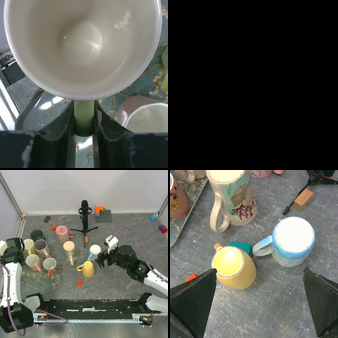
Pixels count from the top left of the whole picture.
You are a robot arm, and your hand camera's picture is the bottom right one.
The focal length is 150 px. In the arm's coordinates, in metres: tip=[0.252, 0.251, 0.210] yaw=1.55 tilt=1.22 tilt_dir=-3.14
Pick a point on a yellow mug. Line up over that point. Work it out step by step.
Yellow mug: at (234, 267)
Going straight down, the gripper lands at: (265, 291)
Gap right in the image: about -0.049 m
Gap up in the image: about 0.029 m
Image right, in the arm's axes = (cos(yaw), sin(yaw)) = (cos(1.55), sin(1.55)) = (0.021, 1.000)
Image up, in the arm's axes = (-sin(yaw), cos(yaw)) = (-1.000, 0.021)
Move = gap right * image right + gap up * image up = -0.049 * (0.021, 1.000) + 0.029 * (-1.000, 0.021) = (-0.030, -0.048) m
New position = tip + move = (0.252, 0.251) + (-0.030, -0.048) = (0.222, 0.203) m
Length of the move = sqrt((-0.030)^2 + (-0.048)^2) = 0.057 m
Lined up to begin with (within 0.02 m)? 0.057 >= 0.02, so no
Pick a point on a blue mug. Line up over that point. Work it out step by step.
Blue mug: at (294, 239)
Going straight down, the gripper lands at: (265, 291)
Gap right in the image: about 0.056 m
Gap up in the image: about 0.083 m
Image right, in the arm's axes = (cos(yaw), sin(yaw)) = (cos(1.55), sin(1.55)) = (0.021, 1.000)
Image up, in the arm's axes = (-sin(yaw), cos(yaw)) = (-1.000, 0.021)
Move = gap right * image right + gap up * image up = 0.056 * (0.021, 1.000) + 0.083 * (-1.000, 0.021) = (-0.082, 0.058) m
New position = tip + move = (0.252, 0.251) + (-0.082, 0.058) = (0.170, 0.309) m
Length of the move = sqrt((-0.082)^2 + 0.058^2) = 0.100 m
Lined up to begin with (within 0.02 m)? 0.100 >= 0.02, so no
